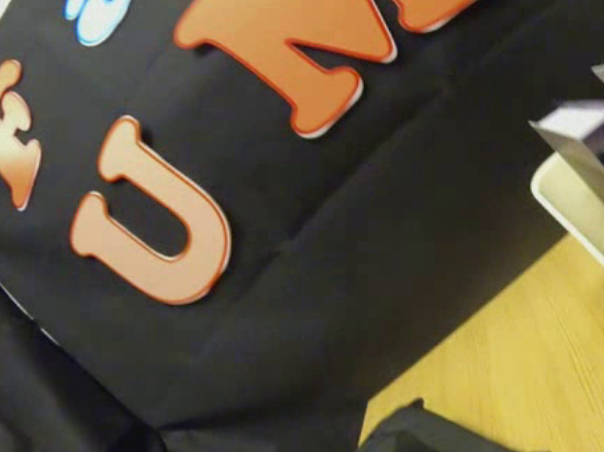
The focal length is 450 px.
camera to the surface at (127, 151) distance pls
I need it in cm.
71.5
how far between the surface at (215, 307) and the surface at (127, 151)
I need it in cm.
35.9
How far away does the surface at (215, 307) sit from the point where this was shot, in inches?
32.2
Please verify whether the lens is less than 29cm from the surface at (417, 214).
nope
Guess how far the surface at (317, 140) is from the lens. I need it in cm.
63.6
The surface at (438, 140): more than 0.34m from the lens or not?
yep
